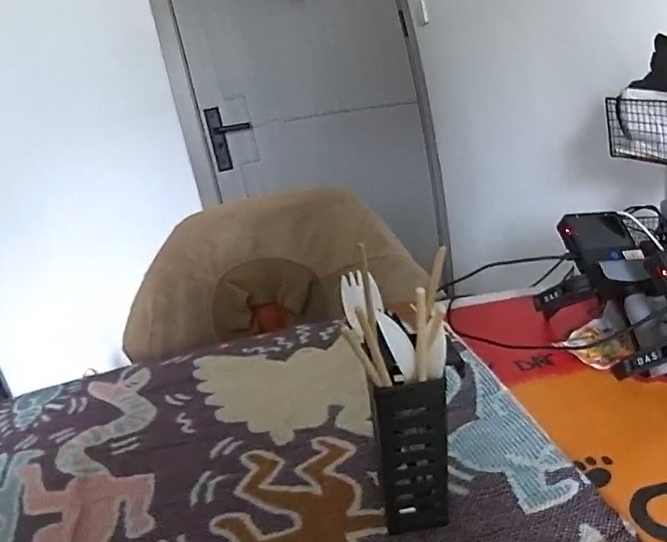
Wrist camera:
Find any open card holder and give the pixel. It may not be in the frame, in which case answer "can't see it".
can't see it
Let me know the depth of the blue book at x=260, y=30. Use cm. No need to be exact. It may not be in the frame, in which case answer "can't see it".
can't see it
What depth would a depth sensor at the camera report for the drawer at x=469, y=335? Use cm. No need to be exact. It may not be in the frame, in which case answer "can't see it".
can't see it
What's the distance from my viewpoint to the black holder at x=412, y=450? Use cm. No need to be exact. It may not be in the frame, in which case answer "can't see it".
approximately 31 cm
